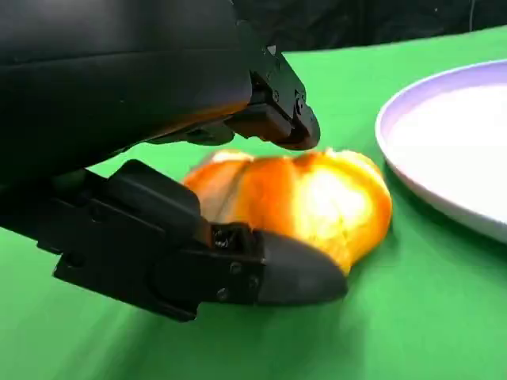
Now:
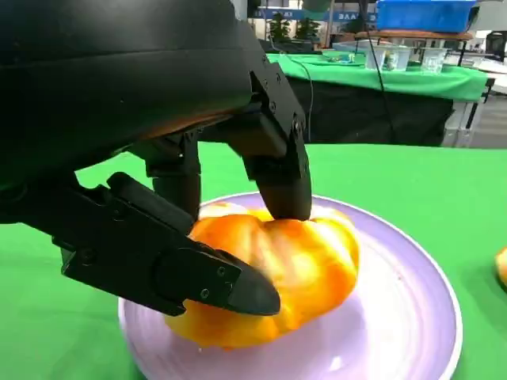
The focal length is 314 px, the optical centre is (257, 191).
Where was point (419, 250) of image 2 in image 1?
out of view
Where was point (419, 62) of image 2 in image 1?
out of view
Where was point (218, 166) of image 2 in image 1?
[400, 62]
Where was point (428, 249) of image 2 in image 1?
out of view
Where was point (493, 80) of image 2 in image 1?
out of view
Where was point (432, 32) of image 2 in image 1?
out of view
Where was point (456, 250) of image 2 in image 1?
out of view
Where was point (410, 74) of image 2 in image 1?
out of view
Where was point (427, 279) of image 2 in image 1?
out of view
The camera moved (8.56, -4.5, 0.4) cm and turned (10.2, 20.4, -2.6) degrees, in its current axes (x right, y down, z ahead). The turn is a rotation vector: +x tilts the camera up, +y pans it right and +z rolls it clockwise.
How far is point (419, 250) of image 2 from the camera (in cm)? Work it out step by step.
Match in image 1: out of view, so can't triangulate
Depth ≈ 21.7 cm
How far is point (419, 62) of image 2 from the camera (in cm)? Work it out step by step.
Match in image 1: out of view, so can't triangulate
Depth ≈ 84.5 cm
